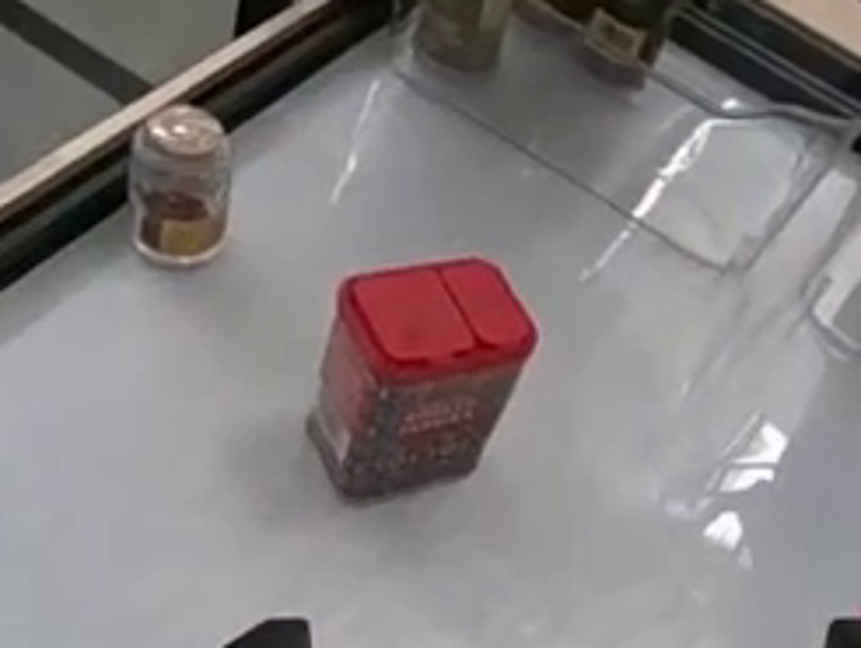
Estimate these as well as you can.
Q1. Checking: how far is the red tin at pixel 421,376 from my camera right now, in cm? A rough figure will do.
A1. 39 centimeters

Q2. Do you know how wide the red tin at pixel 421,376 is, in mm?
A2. 70 millimeters

